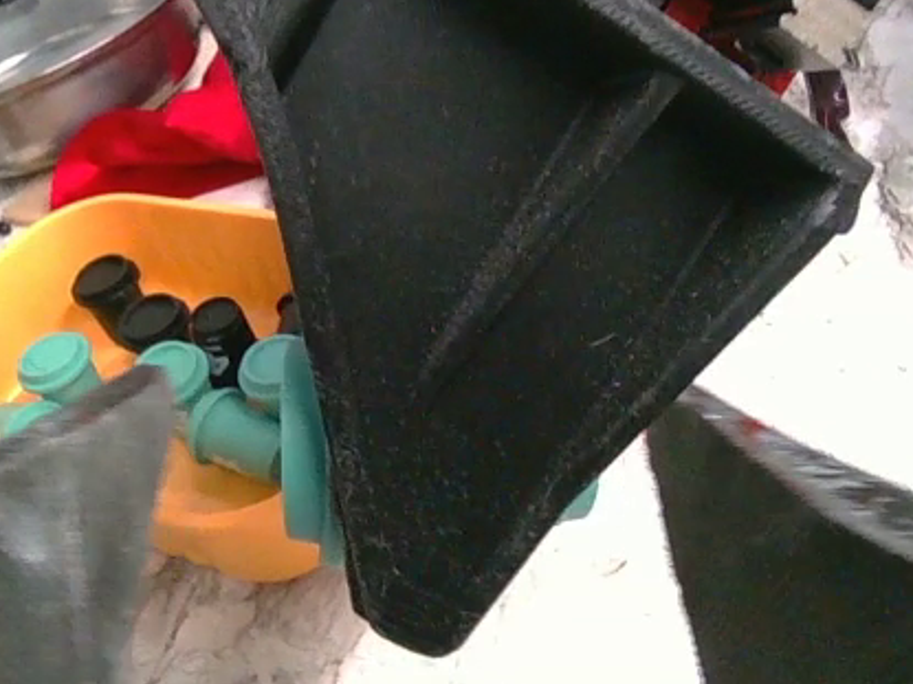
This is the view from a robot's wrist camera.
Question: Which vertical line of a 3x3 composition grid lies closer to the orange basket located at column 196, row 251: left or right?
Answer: left

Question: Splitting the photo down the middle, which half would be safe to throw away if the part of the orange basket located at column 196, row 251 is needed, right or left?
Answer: right

